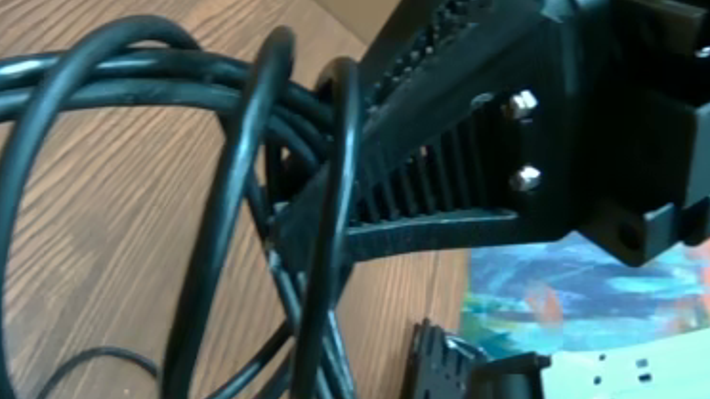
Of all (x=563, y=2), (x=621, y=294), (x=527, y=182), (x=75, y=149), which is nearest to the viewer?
(x=563, y=2)

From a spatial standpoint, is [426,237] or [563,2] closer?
[563,2]

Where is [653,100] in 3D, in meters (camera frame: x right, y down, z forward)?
(0.066, -0.022, 0.140)

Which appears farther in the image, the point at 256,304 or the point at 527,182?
the point at 256,304

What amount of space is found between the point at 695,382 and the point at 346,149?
0.359m

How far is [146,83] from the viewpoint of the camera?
97 mm

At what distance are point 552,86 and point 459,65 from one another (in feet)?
0.072

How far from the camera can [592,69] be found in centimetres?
14.3

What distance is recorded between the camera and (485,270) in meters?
1.148

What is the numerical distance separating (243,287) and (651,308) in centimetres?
84.7

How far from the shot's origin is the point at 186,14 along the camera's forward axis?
2.265 ft

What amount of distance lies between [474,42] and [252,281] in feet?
1.426

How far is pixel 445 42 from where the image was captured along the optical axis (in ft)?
0.477

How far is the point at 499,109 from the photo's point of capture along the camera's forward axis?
14.7 centimetres

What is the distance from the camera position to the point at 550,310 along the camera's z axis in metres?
1.162

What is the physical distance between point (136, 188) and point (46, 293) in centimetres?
12.6

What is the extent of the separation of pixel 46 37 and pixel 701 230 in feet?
1.830

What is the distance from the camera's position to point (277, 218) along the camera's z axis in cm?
14.4

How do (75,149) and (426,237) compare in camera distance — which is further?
(75,149)

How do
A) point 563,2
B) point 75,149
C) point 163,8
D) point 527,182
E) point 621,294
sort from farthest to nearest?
point 621,294 > point 163,8 > point 75,149 > point 527,182 > point 563,2

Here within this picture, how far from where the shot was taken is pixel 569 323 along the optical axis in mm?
1169

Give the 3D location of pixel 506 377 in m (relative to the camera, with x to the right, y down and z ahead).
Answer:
(0.109, 0.128, 0.438)

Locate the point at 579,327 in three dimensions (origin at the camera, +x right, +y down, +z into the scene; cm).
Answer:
(42.7, 24.4, 116.8)
